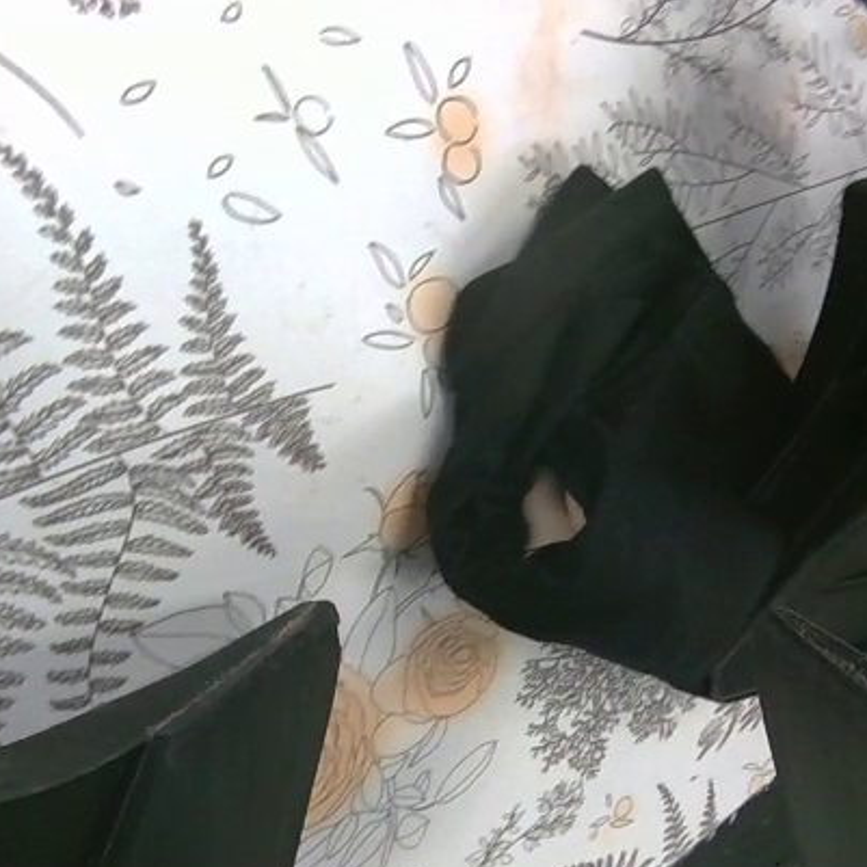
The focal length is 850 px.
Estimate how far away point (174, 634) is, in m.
0.15
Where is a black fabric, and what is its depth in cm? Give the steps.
Position in the image: (604, 364)
Endpoints: (592, 652), (640, 176)
Size in pixels = √((640 - 592)² + (652 - 176)²) = 478 px
Real size ≈ 10.7 cm
Depth = focal length · real size / size in pixels = 850 · 10.7 / 478 = 19.0 cm
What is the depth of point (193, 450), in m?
0.15
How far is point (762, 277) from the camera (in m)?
0.24
